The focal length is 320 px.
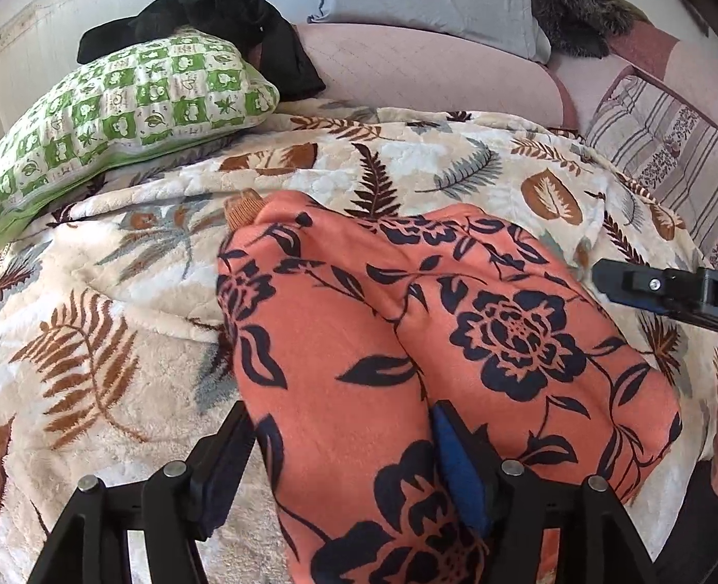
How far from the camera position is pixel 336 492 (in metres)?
0.080

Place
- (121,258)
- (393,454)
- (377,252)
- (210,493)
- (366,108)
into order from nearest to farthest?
(210,493) → (393,454) → (377,252) → (121,258) → (366,108)

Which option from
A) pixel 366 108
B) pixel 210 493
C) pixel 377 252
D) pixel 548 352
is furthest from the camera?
pixel 366 108

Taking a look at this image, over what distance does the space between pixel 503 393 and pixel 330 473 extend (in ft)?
0.281

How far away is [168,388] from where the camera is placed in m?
0.163

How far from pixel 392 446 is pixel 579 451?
92 mm

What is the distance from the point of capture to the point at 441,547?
75 millimetres

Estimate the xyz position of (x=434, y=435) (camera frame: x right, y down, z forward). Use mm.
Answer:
(27, 49, 99)

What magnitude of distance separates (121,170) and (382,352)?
0.458 meters

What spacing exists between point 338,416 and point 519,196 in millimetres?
403

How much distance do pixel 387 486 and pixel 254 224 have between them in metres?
0.161

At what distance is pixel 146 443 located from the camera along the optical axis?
0.443 ft

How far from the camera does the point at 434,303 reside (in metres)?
0.159

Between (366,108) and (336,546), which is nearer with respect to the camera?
(336,546)

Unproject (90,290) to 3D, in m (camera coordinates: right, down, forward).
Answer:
(-0.233, -0.009, 0.202)

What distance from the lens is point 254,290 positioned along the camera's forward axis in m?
0.134

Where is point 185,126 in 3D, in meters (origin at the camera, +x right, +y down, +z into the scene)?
(-0.221, -0.223, 0.328)

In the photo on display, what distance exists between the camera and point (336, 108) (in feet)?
1.589

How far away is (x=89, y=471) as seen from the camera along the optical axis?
0.112 metres

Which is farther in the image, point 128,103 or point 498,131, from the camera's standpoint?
point 498,131

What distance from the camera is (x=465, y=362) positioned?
138 mm

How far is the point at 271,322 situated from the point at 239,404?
0.034m

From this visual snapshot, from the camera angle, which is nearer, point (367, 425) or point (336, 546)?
point (336, 546)
